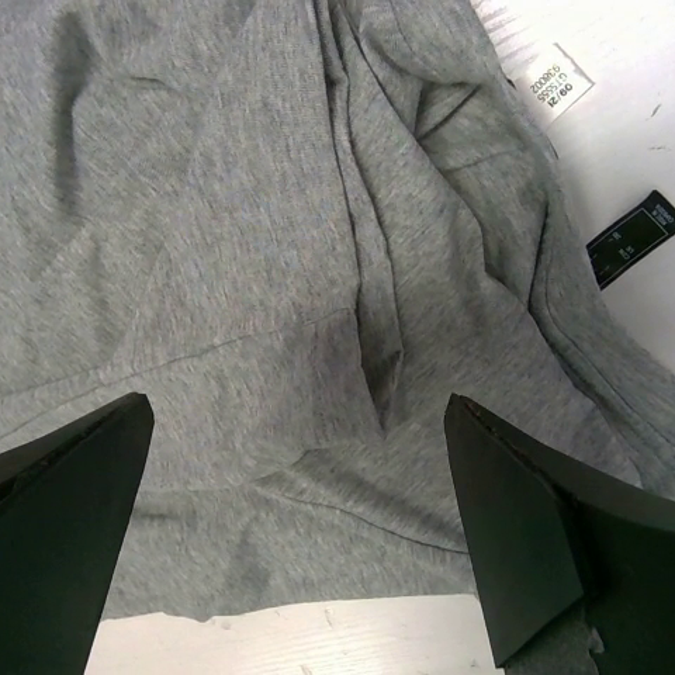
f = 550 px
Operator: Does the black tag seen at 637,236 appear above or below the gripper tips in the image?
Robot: above
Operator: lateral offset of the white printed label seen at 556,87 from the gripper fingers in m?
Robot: right: 0.081 m
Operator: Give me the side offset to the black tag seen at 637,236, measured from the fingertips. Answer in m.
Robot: right: 0.112 m
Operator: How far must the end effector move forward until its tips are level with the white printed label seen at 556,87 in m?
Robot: about 0.093 m
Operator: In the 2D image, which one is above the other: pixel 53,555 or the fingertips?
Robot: the fingertips
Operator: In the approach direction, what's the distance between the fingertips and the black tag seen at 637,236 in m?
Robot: about 0.064 m
